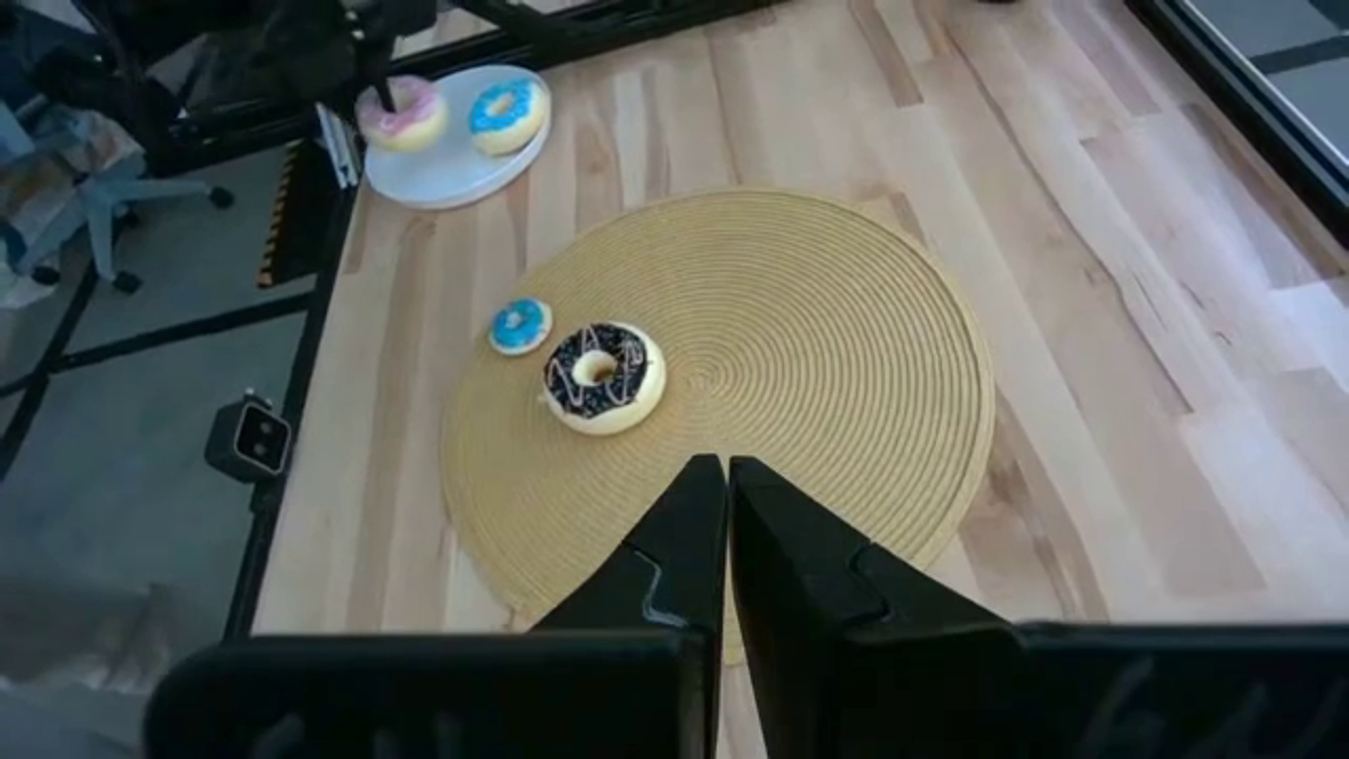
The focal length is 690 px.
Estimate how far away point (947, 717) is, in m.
0.044
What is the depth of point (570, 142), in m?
0.649
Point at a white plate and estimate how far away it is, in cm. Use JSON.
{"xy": [437, 178], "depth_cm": 64.5}
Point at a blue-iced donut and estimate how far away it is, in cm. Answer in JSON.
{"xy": [509, 114], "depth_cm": 63.4}
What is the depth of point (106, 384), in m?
1.908
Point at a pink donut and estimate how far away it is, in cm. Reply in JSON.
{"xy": [405, 129], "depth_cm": 60.0}
